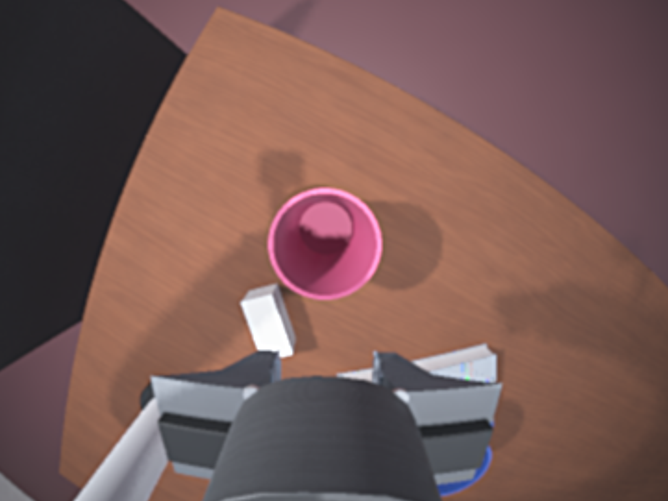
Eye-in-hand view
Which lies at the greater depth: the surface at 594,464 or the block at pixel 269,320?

The surface at 594,464.

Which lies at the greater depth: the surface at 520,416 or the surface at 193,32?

The surface at 193,32.

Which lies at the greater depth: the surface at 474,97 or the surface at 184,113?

The surface at 474,97.

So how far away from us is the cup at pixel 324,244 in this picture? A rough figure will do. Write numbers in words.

Three hundred seventy-three millimetres.

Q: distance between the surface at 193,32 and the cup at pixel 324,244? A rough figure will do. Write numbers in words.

One thousand eighty millimetres.

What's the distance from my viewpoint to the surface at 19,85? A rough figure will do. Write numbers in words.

Three hundred forty-five millimetres.

